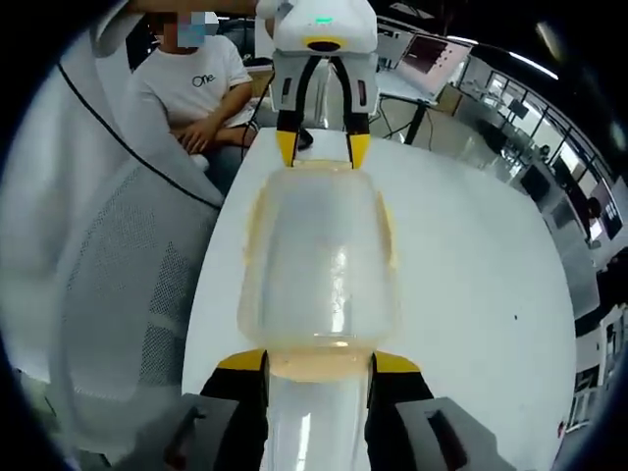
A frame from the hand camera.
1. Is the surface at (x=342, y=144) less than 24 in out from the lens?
Yes
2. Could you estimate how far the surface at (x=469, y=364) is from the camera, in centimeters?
Approximately 22.1 cm
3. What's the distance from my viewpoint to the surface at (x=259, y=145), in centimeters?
Approximately 42.9 cm
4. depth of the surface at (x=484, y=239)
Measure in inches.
Approximately 13.8 in
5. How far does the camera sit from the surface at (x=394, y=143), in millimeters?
Approximately 492 mm
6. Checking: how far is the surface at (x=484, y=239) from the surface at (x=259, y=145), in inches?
Approximately 22.1 in
